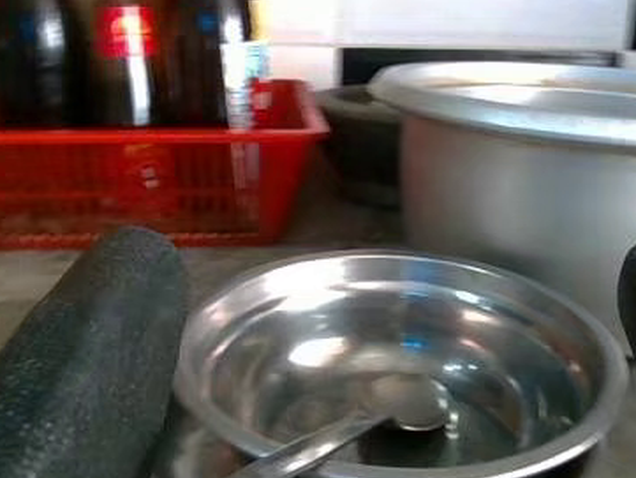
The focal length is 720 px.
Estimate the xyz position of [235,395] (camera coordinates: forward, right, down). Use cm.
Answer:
(27.1, -3.0, 5.8)

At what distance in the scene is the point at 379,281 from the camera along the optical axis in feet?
1.036

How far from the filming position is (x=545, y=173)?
11.88 inches

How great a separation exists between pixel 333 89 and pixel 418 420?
44.6 centimetres

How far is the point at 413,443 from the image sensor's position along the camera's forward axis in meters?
0.265

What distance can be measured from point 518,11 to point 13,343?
0.660 metres

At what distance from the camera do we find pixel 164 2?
0.467 meters

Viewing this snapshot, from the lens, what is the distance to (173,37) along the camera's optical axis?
46.0 centimetres

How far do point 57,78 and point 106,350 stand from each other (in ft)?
1.469

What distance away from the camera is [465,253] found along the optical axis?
0.350 metres

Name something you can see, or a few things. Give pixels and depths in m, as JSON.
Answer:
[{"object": "spoon", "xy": [309, 447], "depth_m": 0.195}]

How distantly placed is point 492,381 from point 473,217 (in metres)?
0.088

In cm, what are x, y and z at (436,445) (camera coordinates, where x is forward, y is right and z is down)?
(26.5, 4.3, 7.5)

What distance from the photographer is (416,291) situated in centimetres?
31.3

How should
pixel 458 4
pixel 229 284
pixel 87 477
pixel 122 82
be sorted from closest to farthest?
pixel 87 477 < pixel 229 284 < pixel 122 82 < pixel 458 4

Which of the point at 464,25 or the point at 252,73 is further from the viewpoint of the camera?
the point at 464,25

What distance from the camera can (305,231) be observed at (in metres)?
0.512

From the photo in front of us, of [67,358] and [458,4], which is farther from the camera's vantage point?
[458,4]
